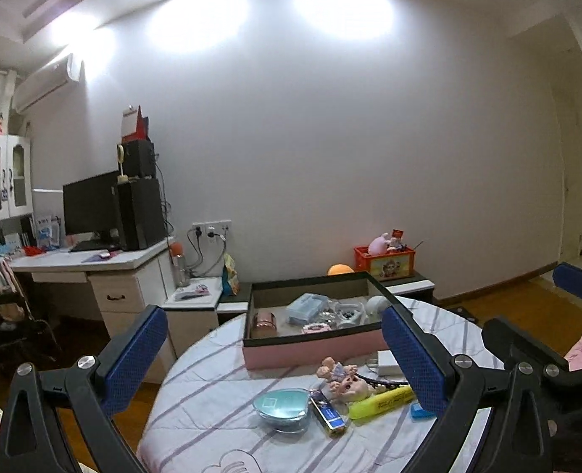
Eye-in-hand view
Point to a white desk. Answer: (119, 261)
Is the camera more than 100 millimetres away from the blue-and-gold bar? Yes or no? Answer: Yes.
